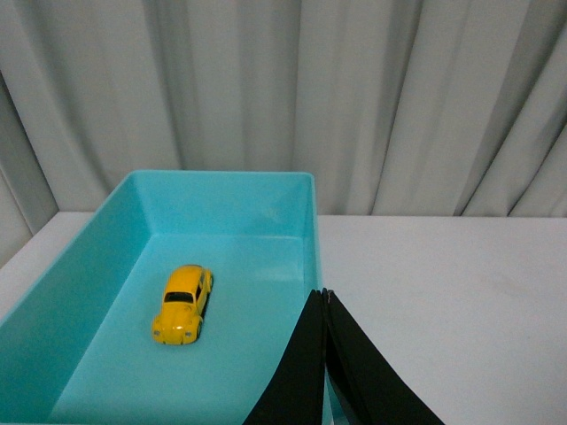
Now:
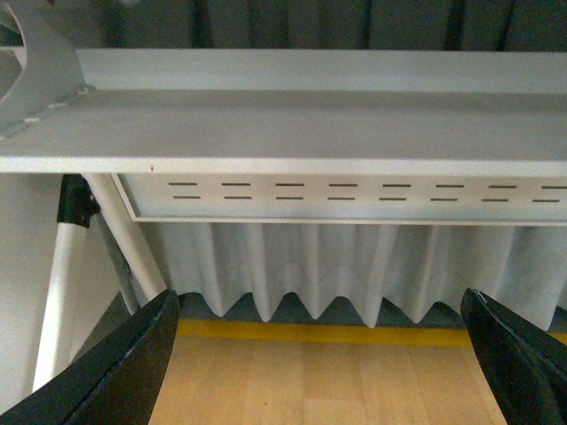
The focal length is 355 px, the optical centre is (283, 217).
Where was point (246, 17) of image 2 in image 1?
out of view
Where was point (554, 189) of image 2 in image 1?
out of view
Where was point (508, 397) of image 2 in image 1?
on the gripper
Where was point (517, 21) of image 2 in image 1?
out of view
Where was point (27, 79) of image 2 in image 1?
out of view
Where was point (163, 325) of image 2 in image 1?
on the gripper
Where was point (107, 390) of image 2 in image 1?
on the gripper
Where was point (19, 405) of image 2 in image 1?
on the gripper
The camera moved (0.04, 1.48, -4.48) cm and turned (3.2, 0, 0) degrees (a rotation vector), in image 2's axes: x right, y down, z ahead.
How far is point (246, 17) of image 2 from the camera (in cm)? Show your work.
In image 1: out of view, so can't triangulate
Depth: about 53.1 cm
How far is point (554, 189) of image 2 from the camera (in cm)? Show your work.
In image 1: out of view, so can't triangulate
Depth: about 54.0 cm
